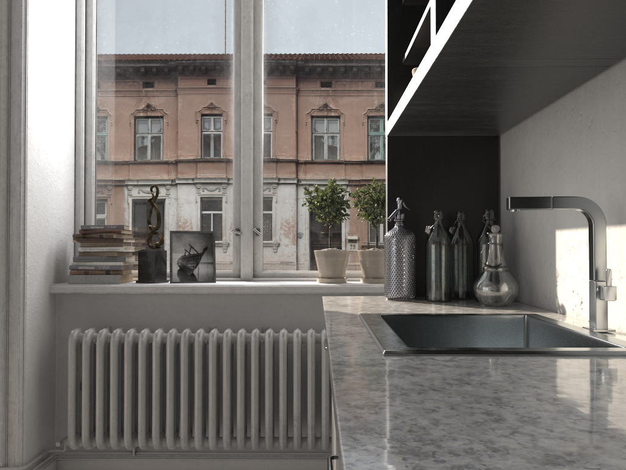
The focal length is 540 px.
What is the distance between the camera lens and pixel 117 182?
9.38 ft

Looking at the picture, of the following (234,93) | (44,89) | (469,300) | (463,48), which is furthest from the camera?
(234,93)

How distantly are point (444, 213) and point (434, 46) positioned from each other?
870 millimetres

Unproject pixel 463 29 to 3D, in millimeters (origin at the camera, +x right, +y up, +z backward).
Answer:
(276, 386, -998)

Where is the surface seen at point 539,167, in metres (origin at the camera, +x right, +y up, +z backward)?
(0.67, 0.21, -1.61)

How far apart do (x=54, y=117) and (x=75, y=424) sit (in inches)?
56.5

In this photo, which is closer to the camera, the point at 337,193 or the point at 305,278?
the point at 337,193

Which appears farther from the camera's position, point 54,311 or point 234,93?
point 234,93

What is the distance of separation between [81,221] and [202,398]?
3.72ft

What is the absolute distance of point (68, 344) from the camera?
2.44 meters

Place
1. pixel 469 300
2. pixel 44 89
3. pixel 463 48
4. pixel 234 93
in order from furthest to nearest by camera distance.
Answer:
1. pixel 234 93
2. pixel 44 89
3. pixel 469 300
4. pixel 463 48

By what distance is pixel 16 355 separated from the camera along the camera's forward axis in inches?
91.7

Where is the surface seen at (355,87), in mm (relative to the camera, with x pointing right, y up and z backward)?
(224, 799, -2857)

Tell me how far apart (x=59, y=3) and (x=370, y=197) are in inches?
70.7

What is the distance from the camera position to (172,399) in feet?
7.96

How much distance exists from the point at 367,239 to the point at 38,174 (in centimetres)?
160

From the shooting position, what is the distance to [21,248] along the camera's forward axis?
7.65ft

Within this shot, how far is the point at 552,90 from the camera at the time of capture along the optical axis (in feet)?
4.56

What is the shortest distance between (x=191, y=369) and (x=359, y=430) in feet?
6.96

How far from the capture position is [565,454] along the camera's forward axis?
47cm

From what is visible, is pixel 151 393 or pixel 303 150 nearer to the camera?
pixel 151 393

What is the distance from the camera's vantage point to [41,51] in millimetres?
2478

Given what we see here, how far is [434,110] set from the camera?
1587 millimetres
